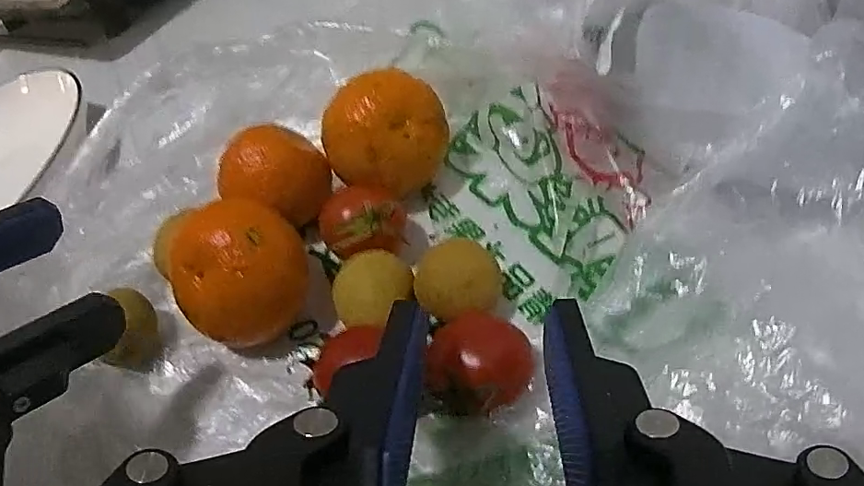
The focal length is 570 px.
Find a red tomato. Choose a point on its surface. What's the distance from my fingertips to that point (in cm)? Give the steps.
Where the fingertips would meet: at (487, 323), depth ≈ 12.9 cm
Red tomato: at (478, 363), depth ≈ 13.1 cm
Ahead = object depth − fingertip depth = 13.1 − 12.9 = 0.2 cm
Right of the fingertips ≈ -0.2 cm
Down from the fingertips ≈ 1.1 cm
Straight-line distance = √(ahead² + right² + down²) = √(0.2² + (-0.2)² + 1.1²) = 1.1 cm
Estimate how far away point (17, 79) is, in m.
0.263
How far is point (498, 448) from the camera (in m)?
0.131
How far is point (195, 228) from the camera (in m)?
0.148
